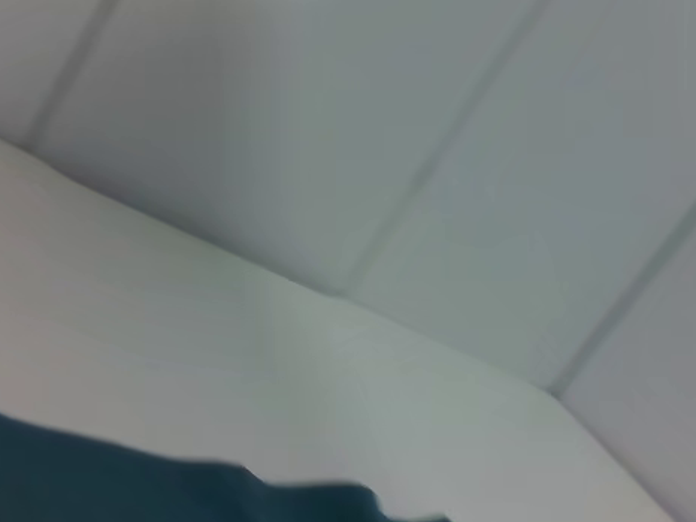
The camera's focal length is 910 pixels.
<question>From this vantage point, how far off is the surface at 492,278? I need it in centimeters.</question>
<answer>111.4 centimetres.</answer>
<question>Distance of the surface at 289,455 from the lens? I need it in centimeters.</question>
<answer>62.0 centimetres.</answer>
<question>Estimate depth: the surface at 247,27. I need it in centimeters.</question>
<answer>85.5 centimetres.</answer>
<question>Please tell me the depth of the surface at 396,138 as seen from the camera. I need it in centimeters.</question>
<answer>97.3 centimetres.</answer>
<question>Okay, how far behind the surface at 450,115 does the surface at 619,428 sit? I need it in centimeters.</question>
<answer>17.1 centimetres.</answer>
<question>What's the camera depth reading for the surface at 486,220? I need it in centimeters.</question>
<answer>107.1 centimetres.</answer>
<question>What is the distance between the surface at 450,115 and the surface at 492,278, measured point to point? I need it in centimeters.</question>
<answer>23.0 centimetres.</answer>
